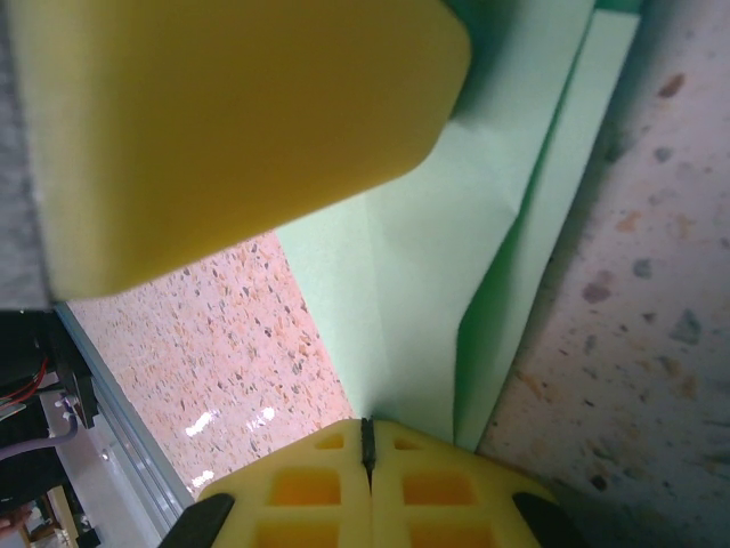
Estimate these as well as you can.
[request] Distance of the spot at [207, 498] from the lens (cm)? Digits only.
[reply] 6.2
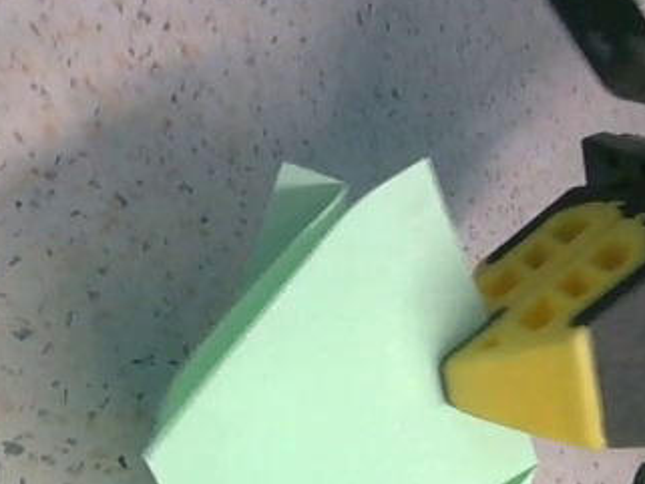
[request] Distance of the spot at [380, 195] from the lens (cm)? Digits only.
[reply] 17.8
